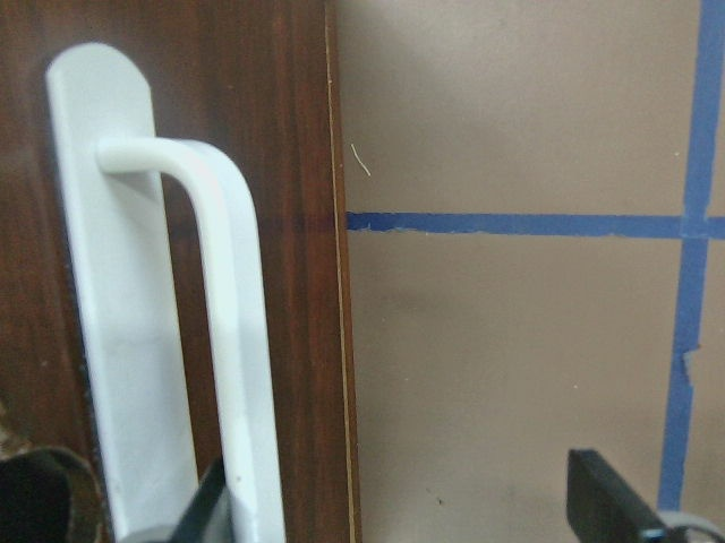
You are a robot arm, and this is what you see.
Say whether the spot at (97,283) sits closer to the lens than the spot at (690,490) does. Yes or no?
yes
Tell me how far it is between the spot at (690,490) and the white loop handle seen at (214,316). Give it in cm.
24.1 centimetres
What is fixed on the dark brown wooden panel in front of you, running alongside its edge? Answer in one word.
Handle
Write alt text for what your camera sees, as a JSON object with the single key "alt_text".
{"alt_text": "A white handle on a dark brown wooden panel, beside a greyish-beige surface marked with crossing blue strips, with dark gripper fingers at the bottom edge."}
Which of the spot at (607,149) and the white loop handle seen at (214,316) is at the front, depth-wise?
the white loop handle seen at (214,316)
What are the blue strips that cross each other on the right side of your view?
They are strips of blue tape stuck to a greyish-beige surface.
Which of these is closer to the viewer: the spot at (344,169) or the spot at (65,404)?
the spot at (65,404)
